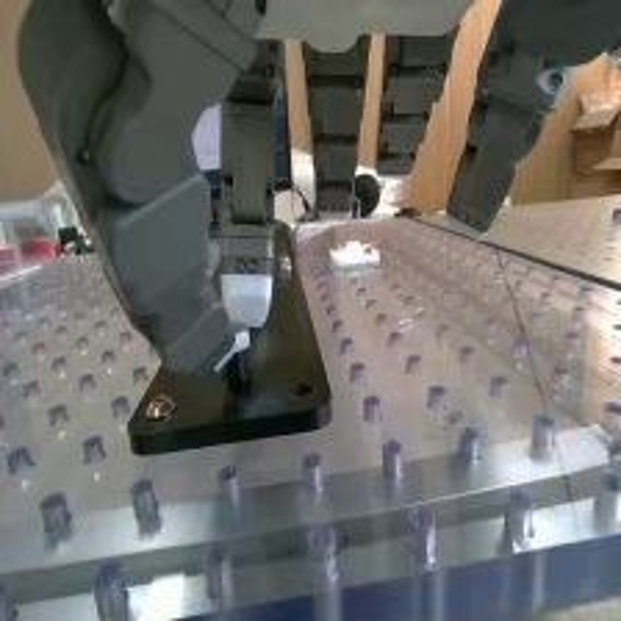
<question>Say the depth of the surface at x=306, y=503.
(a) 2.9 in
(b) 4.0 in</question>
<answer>b</answer>
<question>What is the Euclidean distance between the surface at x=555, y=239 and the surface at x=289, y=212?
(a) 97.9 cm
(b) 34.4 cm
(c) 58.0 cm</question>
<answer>a</answer>
